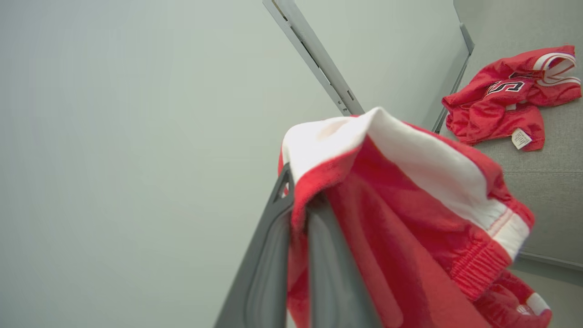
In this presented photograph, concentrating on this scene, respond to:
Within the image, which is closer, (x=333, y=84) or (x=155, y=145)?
(x=155, y=145)

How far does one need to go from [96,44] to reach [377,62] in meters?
0.77

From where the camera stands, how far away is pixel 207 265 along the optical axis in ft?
1.52

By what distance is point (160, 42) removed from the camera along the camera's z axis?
41.2 centimetres

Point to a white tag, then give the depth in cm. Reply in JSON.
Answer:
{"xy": [521, 139], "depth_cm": 35.8}

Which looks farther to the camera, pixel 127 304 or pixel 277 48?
pixel 277 48

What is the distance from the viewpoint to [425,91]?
92.7 cm

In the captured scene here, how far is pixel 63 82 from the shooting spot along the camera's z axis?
334 mm

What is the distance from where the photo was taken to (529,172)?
353mm

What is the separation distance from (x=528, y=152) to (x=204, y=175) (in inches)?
23.50

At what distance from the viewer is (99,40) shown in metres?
0.36

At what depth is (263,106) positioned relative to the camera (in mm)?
537

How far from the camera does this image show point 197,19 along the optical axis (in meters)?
0.45

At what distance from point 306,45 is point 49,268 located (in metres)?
0.71

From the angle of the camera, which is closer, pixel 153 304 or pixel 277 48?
pixel 153 304

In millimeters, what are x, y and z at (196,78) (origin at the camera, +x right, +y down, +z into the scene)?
(-194, -160, 451)

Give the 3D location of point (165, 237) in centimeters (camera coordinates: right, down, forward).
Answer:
(-24.4, 15.5, 42.1)

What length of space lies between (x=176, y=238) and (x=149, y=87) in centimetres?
29.4
